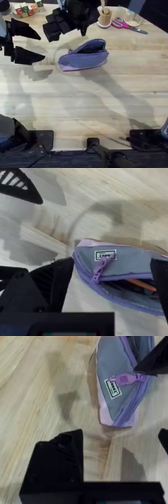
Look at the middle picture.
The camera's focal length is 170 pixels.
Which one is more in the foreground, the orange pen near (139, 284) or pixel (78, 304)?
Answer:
The orange pen near (139, 284).
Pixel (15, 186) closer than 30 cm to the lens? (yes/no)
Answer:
Yes.
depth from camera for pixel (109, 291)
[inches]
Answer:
10.4 in.
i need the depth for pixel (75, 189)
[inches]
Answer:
13.3 in.
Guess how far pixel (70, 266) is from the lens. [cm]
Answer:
17.9 cm.
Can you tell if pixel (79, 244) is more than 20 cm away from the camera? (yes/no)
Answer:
Yes.
